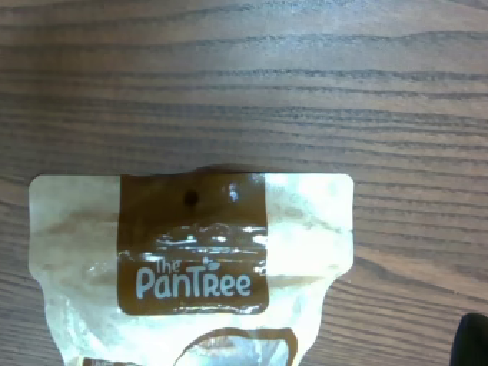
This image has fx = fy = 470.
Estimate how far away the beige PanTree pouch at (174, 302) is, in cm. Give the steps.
True size ≈ 13.7 cm
Edges: (46, 302), (322, 302)
Size in the image = 322 - 46 = 276 px
Depth = focal length * true size / size in the image = 470 * 13.7 / 276 = 23.3 cm
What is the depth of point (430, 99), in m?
0.21
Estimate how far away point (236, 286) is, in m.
0.21
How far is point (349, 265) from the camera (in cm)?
22.6
